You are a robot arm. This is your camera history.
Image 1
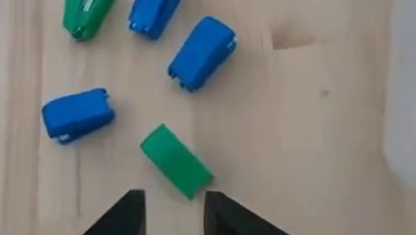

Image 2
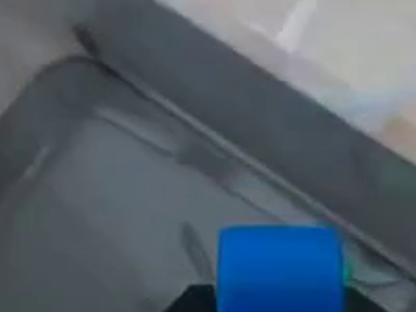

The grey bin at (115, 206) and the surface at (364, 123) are 3.7 inches apart.
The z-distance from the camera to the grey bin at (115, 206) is 9.5 inches.
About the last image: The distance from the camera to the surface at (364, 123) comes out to 9.3 inches.
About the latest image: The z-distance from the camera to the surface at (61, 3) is 8.7 inches.
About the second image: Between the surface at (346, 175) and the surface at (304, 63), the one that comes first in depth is the surface at (346, 175).
